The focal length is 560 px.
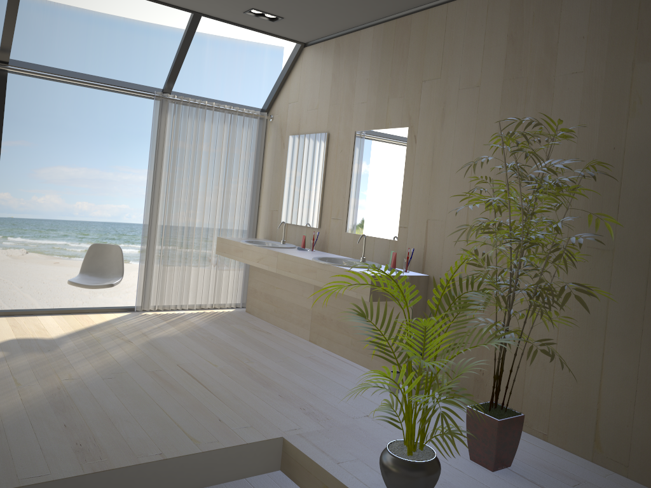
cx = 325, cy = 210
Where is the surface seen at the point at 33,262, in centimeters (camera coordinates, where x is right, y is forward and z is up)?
(-731, 1408, -130)

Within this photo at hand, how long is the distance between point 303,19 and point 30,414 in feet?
11.6

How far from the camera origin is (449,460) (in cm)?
279

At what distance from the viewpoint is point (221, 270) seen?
577 centimetres

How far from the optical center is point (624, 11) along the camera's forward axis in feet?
9.74

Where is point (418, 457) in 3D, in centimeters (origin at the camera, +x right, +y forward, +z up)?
(38, 232, -102)

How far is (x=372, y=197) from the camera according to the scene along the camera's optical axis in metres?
4.54

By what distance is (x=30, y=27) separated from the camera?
13.7 meters

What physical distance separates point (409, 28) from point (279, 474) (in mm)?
3230

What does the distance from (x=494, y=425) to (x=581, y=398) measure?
2.13 ft

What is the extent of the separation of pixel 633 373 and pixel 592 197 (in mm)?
918

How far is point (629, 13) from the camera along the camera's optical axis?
9.67ft

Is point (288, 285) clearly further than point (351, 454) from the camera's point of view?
Yes

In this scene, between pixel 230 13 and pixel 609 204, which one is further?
pixel 230 13

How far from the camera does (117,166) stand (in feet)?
48.6

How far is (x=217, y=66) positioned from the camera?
1560cm

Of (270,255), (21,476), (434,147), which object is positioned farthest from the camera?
(270,255)

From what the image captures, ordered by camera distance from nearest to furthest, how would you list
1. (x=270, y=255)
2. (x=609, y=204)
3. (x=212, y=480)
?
(x=212, y=480) < (x=609, y=204) < (x=270, y=255)

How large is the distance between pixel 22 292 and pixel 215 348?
11.7m

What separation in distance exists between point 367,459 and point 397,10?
127 inches

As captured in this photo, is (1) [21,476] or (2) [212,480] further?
(2) [212,480]

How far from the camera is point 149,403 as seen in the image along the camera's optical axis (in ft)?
10.4

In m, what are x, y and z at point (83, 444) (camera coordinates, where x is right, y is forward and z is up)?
(-1.12, 2.60, -1.08)
